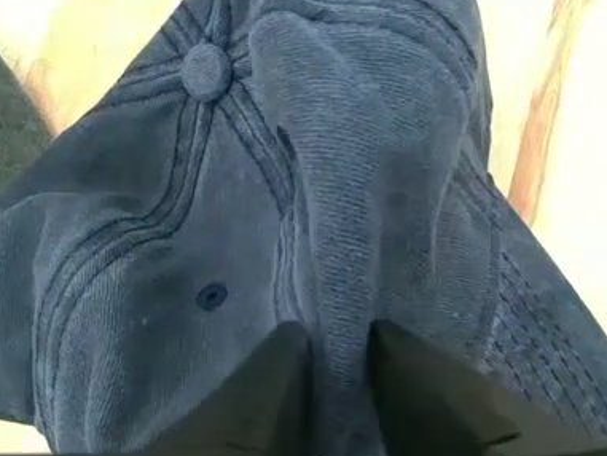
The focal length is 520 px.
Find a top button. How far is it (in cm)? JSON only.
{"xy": [204, 64], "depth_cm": 15.6}
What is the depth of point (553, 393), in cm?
13.2
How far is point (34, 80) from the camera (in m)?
0.20
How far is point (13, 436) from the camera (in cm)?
17.9
